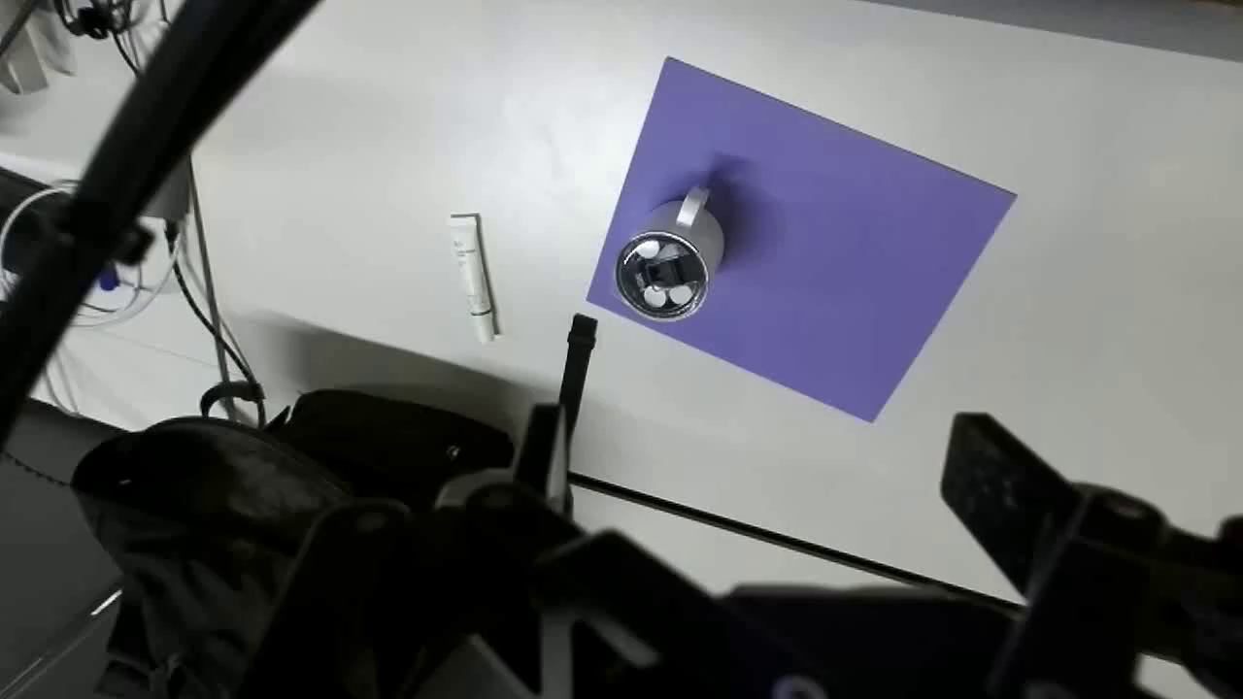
Which way would a fan aimed from the white tube at (x=463, y=221) at the mug at (x=671, y=255) push the air, right or left as seen by the camera?
A. right B. left
Answer: A
With zero at the image's left edge, would a horizontal ruler reading at the mug at (x=671, y=255) exceed one at the white tube at (x=463, y=221)?
A. yes B. no
Answer: A
